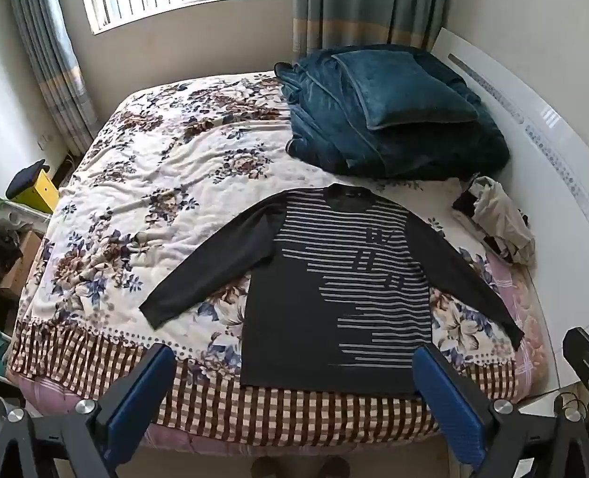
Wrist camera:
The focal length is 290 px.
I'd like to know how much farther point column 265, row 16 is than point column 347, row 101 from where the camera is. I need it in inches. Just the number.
15.6
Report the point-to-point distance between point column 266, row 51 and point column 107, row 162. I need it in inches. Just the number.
47.5
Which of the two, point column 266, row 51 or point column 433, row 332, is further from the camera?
point column 266, row 51
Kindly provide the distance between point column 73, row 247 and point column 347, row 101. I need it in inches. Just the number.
44.2
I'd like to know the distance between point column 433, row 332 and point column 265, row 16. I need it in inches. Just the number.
72.7
